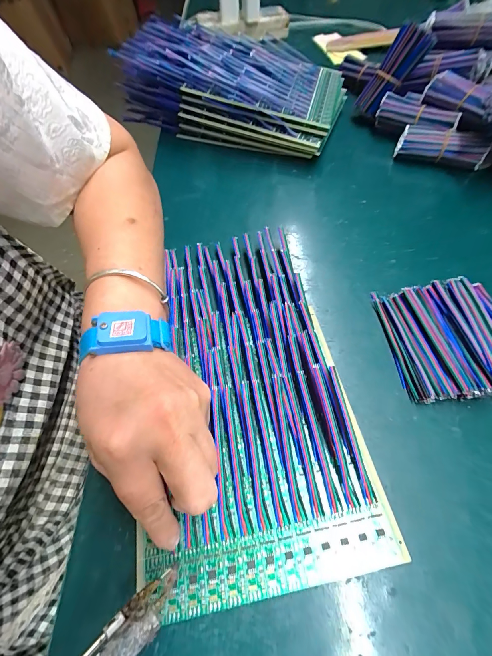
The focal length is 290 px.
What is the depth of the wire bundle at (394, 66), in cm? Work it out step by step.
Opposite edges: (423, 29), (354, 115)
True size ≈ 16.3 cm
Size in the image = sqrt((423 - 354)^2 + (115 - 29)^2) = 110 px
Depth = focal length * true size / size in the image = 290 * 16.3 / 110 = 43.0 cm
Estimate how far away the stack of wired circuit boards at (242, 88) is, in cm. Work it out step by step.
Opposite edges: (110, 52), (345, 97)
True size ≈ 35.2 cm
Size in the image = sqrt((345 - 110)^2 + (97 - 52)^2) = 239 px
Depth = focal length * true size / size in the image = 290 * 35.2 / 239 = 42.7 cm
